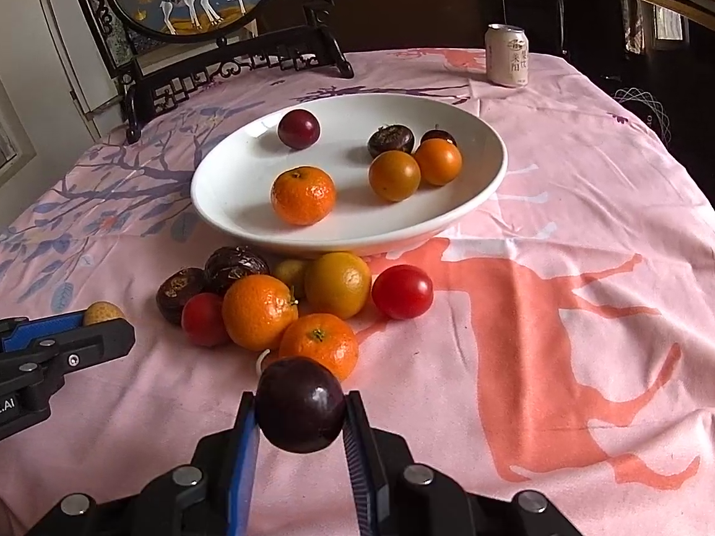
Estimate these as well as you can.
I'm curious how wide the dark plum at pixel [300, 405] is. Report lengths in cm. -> Maybe 2.7 centimeters.
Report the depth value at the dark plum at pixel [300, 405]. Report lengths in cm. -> The dark plum at pixel [300, 405] sits about 10.5 centimeters away.
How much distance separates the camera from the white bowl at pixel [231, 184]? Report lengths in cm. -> I'd estimate 32.0 centimeters.
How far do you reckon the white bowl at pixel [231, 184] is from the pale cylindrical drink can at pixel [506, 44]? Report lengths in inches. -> The distance is about 16.7 inches.
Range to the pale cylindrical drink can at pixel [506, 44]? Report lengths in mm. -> Estimated at 370 millimeters.
